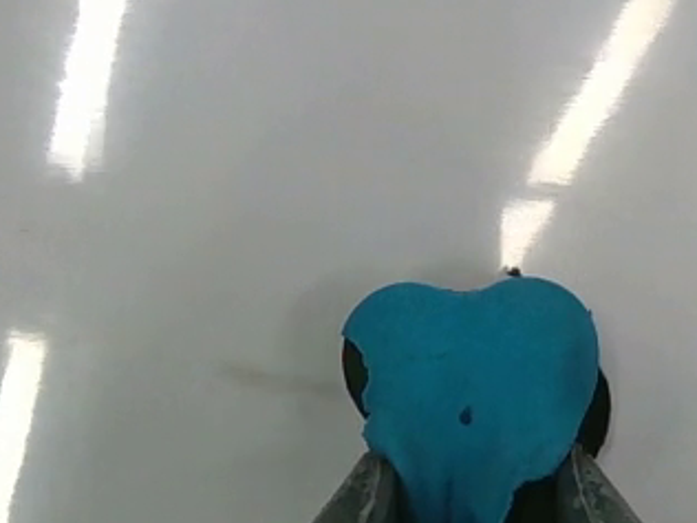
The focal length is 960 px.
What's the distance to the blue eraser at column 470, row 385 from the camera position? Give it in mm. Approximately 131 millimetres.
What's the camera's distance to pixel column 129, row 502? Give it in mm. I'd estimate 155 millimetres.
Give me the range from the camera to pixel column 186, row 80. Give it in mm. Looks like 147 millimetres.
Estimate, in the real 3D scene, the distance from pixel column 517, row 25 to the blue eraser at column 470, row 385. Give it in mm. I'd say 52 millimetres.
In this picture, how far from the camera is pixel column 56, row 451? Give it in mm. Close to 156 millimetres.
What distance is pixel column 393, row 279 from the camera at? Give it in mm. I'd say 145 millimetres.
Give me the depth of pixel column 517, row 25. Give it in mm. That's 139 millimetres.
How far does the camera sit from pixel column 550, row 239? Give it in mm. The depth is 141 millimetres.
